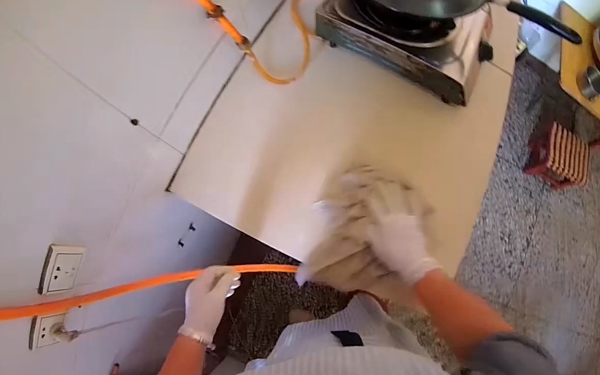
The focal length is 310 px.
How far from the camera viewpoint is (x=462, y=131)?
57.8cm

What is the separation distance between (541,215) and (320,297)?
120.3 centimetres

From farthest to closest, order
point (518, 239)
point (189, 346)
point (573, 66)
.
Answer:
point (518, 239) → point (573, 66) → point (189, 346)

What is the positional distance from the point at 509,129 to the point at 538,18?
120.0cm

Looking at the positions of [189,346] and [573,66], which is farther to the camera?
[573,66]

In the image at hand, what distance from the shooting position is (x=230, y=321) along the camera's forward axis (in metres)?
1.260

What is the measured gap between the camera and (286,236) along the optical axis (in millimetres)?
576

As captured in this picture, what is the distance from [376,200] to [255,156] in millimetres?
241

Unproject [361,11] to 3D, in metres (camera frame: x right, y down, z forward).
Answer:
(0.120, -0.355, 0.554)

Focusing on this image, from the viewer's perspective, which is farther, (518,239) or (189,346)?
(518,239)

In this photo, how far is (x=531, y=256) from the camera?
121.9 cm

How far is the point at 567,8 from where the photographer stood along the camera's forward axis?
0.911 m

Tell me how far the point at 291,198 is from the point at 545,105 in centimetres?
175.8

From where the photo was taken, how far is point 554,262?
1.199 metres

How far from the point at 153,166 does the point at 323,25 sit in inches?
17.26

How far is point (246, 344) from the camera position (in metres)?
1.261

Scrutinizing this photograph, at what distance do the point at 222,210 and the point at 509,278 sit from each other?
4.527 feet

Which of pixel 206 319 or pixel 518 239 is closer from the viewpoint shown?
pixel 206 319

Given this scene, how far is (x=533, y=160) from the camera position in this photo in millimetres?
1324

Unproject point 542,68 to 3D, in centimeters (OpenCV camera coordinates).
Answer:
(153.2, -73.9, 142.7)

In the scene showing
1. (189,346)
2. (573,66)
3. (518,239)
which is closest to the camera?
(189,346)

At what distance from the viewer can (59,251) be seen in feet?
1.154

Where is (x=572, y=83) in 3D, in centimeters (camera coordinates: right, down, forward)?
(117.2, -43.5, 90.5)
